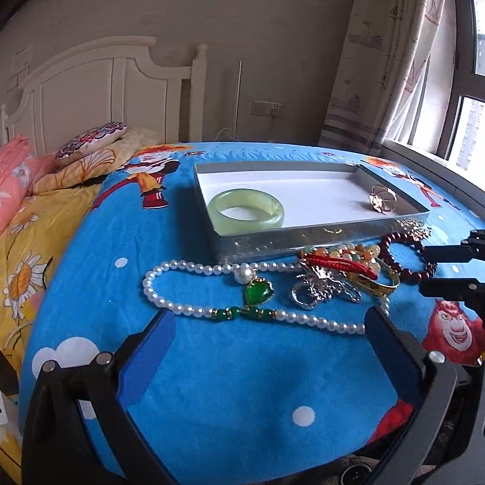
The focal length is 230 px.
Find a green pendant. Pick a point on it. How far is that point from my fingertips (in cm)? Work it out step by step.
Where the fingertips would meet: pixel (269, 305), depth ≈ 13.1 cm
Green pendant: pixel (259, 290), depth ≈ 16.6 cm
Forward = object depth − fingertip depth = 16.6 − 13.1 = 3.5 cm
Right of the fingertips ≈ -0.7 cm
Down from the fingertips ≈ -0.2 cm
Total distance = √(forward² + right² + down²) = √(3.5² + (-0.7)² + (-0.2)²) = 3.6 cm
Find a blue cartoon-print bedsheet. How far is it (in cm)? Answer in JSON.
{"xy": [243, 401], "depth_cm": 10.4}
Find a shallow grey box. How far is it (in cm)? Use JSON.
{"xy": [318, 194], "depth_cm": 31.5}
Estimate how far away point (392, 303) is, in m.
0.171
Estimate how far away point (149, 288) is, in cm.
14.8
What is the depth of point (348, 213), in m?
0.284
